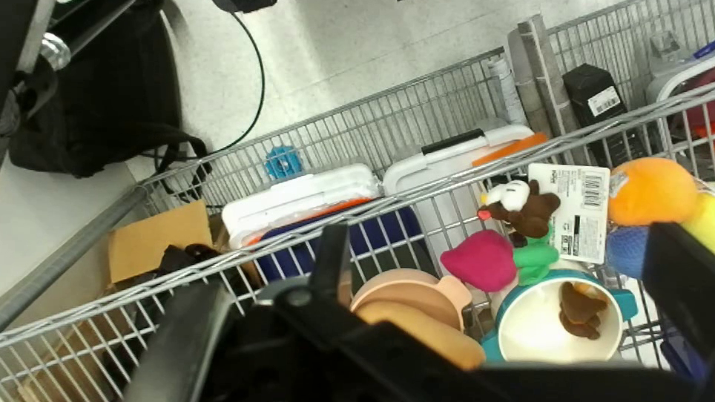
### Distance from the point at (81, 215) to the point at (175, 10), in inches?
18.5 inches

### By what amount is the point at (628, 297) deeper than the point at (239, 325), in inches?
16.2 inches

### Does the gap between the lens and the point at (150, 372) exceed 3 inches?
Yes

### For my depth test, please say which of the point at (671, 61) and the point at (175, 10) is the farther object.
The point at (175, 10)

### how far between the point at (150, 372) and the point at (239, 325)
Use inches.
0.9 inches

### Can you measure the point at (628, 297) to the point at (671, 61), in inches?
26.5 inches

